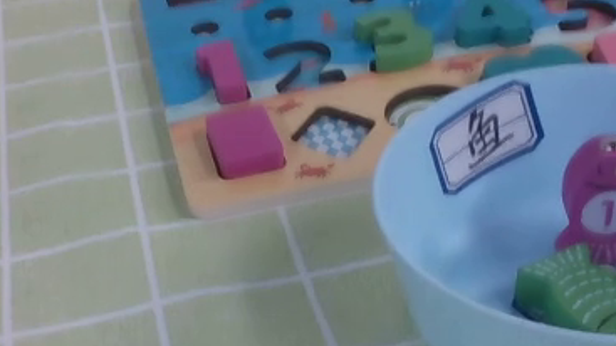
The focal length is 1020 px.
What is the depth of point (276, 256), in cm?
33.2
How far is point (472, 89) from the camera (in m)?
0.308
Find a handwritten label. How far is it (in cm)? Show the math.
Location: (497, 128)
Opposite edges: (434, 164), (534, 107)
Size in pixels = sqrt((534 - 434)^2 + (164 - 107)^2) = 115 px
True size ≈ 3.6 cm
Distance from the camera = focal length * true size / size in pixels = 1020 * 3.6 / 115 = 31.9 cm
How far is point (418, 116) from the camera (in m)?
0.300
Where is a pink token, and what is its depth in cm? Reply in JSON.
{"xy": [608, 188], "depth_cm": 29.0}
